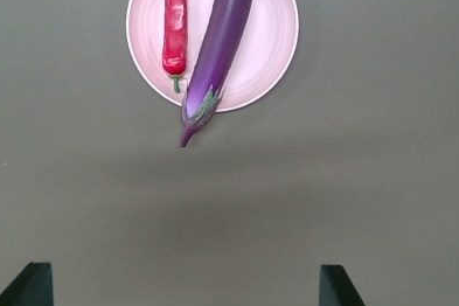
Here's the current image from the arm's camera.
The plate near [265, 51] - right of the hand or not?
yes
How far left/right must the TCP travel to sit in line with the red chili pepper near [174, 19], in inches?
left 1.5 in
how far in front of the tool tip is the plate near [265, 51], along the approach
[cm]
37.6 cm
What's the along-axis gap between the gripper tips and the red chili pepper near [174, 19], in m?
0.360 m
